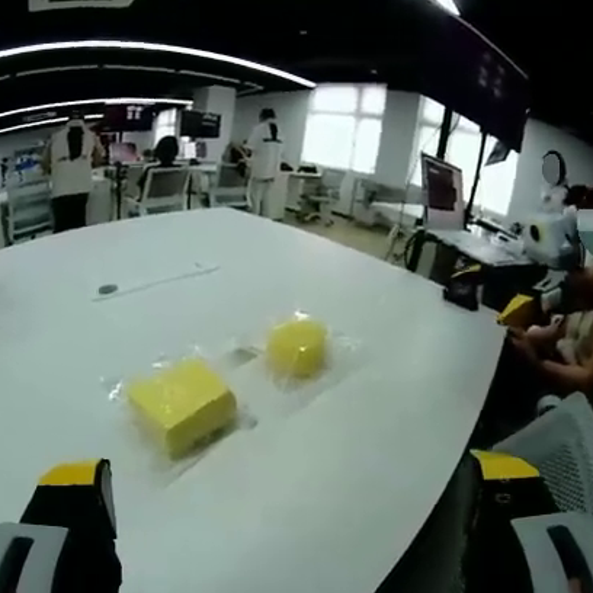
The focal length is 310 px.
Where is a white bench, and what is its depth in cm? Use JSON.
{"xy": [37, 348], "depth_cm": 33.4}
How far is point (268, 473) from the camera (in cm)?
25.5
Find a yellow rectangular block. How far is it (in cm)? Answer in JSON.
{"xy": [180, 406], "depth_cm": 25.8}
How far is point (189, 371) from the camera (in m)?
0.302
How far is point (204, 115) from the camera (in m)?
2.981
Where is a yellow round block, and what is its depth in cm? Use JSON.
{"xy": [297, 346], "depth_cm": 37.2}
